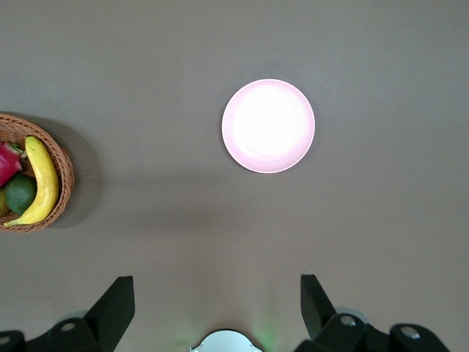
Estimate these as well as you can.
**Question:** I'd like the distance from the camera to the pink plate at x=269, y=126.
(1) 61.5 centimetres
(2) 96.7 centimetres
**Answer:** (1)

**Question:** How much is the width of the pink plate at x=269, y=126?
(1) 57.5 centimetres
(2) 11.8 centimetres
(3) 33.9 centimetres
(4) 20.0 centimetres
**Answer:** (4)

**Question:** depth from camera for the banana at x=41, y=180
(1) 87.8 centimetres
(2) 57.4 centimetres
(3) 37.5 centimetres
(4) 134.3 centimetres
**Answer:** (2)

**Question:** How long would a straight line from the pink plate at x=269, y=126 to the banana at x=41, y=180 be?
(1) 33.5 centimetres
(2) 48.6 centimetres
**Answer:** (2)

